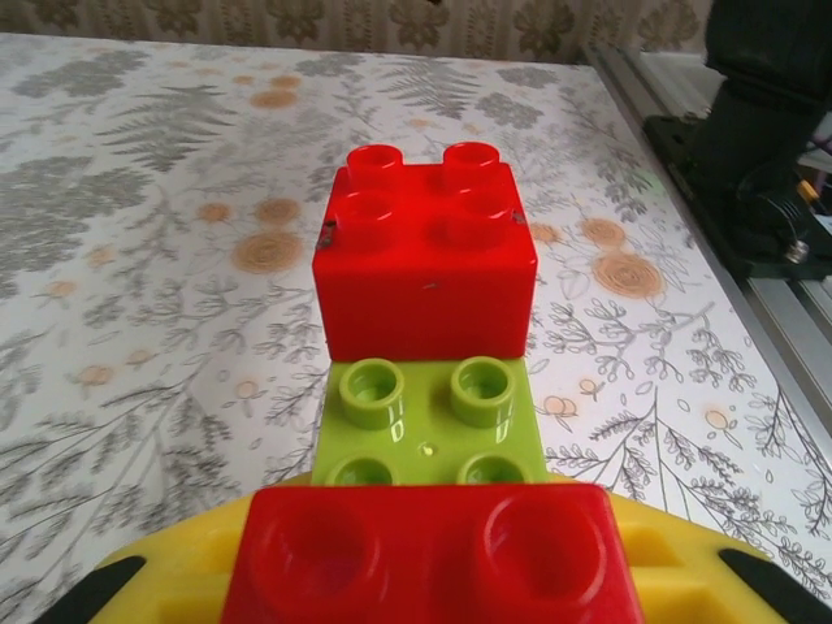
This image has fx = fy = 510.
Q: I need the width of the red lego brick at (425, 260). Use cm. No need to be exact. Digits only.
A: 3
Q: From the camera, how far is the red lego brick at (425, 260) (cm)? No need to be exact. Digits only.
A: 7
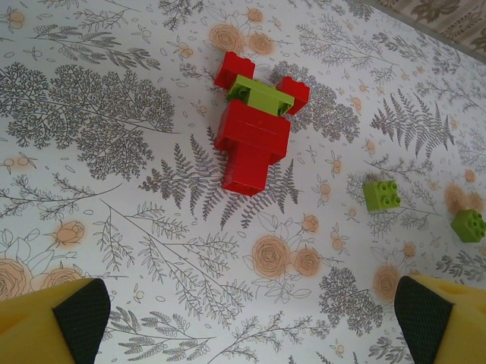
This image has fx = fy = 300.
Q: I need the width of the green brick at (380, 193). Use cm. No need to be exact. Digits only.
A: 4
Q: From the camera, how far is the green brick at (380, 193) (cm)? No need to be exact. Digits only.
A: 33
